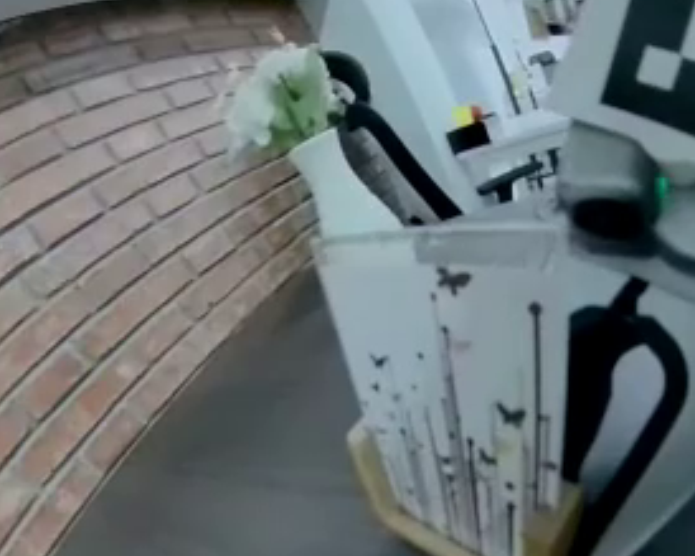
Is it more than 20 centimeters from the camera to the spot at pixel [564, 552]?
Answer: No.
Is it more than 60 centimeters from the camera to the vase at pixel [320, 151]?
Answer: No.
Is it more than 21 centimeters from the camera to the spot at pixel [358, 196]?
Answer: Yes.
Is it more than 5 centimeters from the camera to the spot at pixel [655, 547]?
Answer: Yes.
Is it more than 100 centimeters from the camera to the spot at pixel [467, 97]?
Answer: Yes.
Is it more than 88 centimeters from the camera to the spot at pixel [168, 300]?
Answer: No.
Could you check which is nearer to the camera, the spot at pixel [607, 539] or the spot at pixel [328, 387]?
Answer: The spot at pixel [607, 539].
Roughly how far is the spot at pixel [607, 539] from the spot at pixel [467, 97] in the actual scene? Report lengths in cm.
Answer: 235.4 centimeters.
